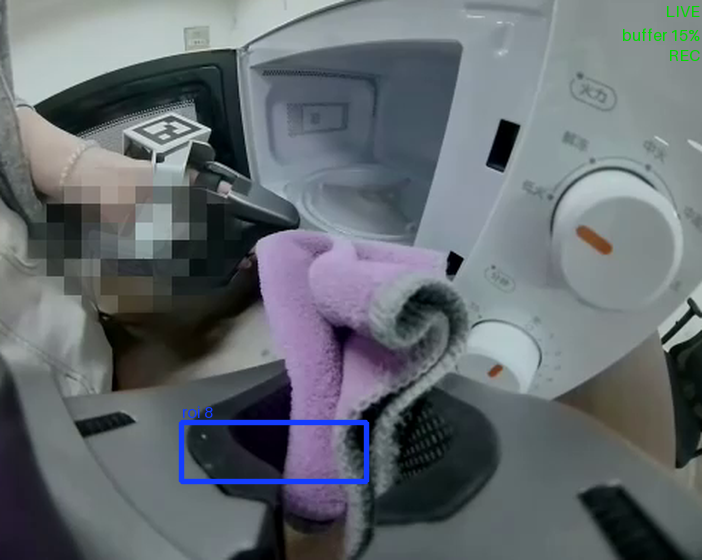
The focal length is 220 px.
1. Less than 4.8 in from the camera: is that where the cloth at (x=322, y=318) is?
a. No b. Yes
b
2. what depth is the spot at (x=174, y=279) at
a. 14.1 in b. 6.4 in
b
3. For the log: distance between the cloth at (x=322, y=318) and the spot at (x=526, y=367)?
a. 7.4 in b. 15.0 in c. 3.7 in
c
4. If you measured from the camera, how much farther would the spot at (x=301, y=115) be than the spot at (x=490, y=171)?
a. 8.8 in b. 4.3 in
a
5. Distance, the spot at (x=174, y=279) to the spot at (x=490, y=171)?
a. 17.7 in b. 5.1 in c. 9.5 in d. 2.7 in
c
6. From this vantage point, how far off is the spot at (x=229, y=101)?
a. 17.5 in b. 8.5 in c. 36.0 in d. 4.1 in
b
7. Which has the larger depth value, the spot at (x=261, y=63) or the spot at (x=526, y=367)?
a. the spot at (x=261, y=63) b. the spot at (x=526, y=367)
a
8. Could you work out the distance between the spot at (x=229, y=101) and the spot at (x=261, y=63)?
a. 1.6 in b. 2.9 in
b
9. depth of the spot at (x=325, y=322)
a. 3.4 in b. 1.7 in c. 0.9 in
a
